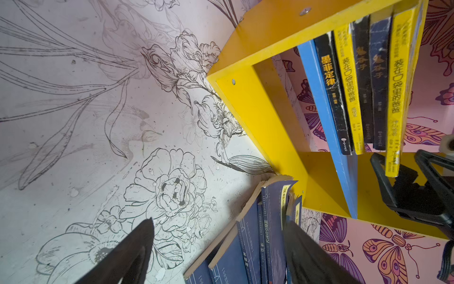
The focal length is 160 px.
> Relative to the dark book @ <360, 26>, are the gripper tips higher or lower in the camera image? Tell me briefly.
In the camera image, the gripper tips appear lower than the dark book @ <360, 26>.
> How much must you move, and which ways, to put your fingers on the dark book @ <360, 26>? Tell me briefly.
To get to the dark book @ <360, 26>: 13.5 cm right, 10.9 cm up and 11.4 cm forward.
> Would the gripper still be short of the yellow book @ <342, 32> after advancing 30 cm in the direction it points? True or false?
false
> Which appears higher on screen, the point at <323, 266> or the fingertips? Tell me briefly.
In the image, the fingertips appear higher than the point at <323, 266>.
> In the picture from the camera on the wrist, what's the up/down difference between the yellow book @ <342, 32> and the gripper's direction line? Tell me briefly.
Just 10.5 cm up.
